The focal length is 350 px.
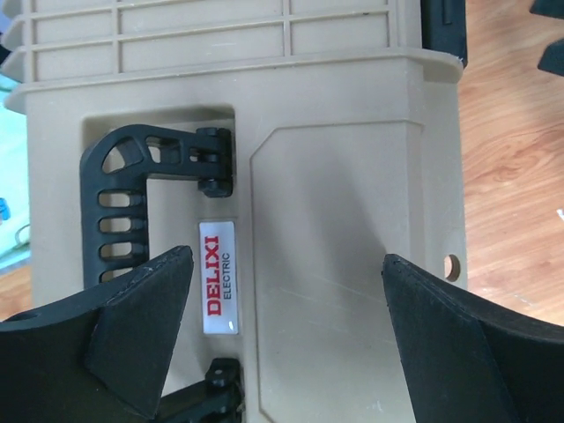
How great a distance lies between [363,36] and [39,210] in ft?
0.591

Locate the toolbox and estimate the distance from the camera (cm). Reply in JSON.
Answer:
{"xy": [335, 220], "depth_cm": 15.5}

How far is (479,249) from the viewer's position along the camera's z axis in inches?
13.82

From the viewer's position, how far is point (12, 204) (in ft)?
1.286

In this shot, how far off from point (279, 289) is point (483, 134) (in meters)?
0.303

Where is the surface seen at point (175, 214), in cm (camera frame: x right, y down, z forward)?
(-5.6, 0.0, 17.3)

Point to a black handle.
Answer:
[123, 203]

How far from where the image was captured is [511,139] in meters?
0.347

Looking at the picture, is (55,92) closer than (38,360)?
No

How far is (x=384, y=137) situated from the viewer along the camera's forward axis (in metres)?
0.152

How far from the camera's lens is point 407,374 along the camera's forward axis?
0.116 metres

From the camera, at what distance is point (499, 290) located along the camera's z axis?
34.8cm

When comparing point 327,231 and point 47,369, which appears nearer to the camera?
point 47,369

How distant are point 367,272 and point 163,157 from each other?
10.3cm

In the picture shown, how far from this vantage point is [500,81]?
348 millimetres

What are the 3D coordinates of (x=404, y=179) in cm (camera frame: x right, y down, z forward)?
(5.1, -1.5, 15.0)

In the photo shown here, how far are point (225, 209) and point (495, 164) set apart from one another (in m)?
0.305

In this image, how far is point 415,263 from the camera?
0.500 feet
